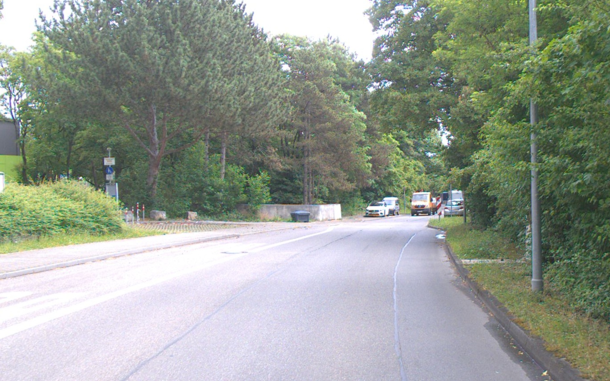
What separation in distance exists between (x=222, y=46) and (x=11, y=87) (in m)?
31.7

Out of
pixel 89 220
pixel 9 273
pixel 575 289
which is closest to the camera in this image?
pixel 575 289

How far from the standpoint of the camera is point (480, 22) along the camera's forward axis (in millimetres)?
11100

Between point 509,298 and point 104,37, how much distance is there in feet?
101

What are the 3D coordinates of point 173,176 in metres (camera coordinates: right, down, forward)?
(-8.97, -0.93, 49.60)

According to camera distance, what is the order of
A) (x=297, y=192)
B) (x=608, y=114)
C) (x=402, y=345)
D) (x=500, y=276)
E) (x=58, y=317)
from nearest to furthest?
(x=402, y=345) → (x=608, y=114) → (x=58, y=317) → (x=500, y=276) → (x=297, y=192)

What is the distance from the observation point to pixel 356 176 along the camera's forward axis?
2565 inches

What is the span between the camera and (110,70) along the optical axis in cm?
3551

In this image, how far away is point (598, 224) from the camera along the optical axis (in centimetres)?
880

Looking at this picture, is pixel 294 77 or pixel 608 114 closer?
pixel 608 114

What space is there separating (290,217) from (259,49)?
1044 cm

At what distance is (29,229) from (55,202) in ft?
9.55

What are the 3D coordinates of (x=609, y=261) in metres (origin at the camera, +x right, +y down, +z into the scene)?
(3.52, 0.78, 8.09)

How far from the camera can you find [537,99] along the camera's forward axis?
8528 millimetres

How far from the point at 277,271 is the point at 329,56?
2024 inches

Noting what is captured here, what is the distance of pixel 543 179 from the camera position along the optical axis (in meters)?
9.82

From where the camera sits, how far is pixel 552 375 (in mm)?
6184

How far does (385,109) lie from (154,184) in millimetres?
20761

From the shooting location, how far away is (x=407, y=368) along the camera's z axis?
6554 mm

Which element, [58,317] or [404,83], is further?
[404,83]

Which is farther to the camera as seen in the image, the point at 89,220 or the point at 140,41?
the point at 140,41

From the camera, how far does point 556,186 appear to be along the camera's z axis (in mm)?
9187

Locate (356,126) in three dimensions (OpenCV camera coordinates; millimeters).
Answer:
(4392, -5183, 60974)
